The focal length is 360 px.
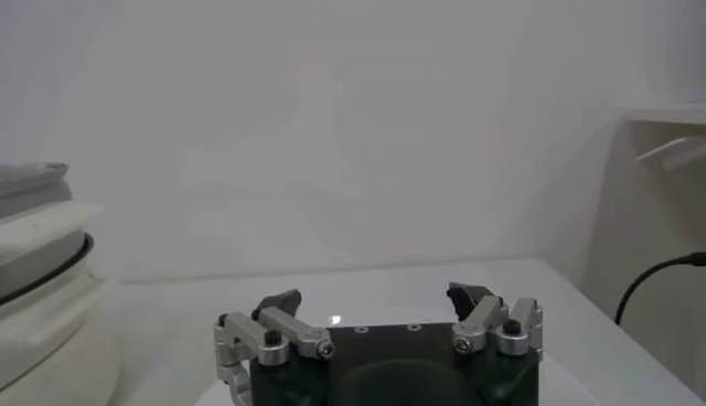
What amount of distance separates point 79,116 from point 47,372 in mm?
395

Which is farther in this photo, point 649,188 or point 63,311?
point 649,188

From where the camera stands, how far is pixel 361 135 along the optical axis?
51.4cm

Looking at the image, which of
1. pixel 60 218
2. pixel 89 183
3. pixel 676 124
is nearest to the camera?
pixel 60 218

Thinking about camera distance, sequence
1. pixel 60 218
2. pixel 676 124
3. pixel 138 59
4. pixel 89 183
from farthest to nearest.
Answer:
pixel 89 183, pixel 138 59, pixel 676 124, pixel 60 218

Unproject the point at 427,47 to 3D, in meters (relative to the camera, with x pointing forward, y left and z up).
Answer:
(0.474, -0.094, 0.211)

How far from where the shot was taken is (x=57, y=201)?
287mm

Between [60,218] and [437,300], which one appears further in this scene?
[437,300]

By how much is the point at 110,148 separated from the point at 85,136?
0.039 metres

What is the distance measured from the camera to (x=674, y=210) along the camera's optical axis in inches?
19.48

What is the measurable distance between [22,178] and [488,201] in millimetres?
520

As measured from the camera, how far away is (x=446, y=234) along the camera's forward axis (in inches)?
22.07

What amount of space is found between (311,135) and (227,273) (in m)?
0.267

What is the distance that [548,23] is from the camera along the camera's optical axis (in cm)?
45.8

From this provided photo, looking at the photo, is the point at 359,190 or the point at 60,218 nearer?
the point at 60,218

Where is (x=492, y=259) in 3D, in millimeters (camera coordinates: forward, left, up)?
(573, -216, -79)

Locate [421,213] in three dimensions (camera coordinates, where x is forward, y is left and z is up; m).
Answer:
(0.550, -0.100, -0.006)

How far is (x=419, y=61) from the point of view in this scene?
479mm

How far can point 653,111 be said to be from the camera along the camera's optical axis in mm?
445

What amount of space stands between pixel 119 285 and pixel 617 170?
0.792 m

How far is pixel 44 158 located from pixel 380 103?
508 millimetres

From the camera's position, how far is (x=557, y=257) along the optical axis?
0.567 meters

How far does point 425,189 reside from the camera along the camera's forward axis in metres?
0.537
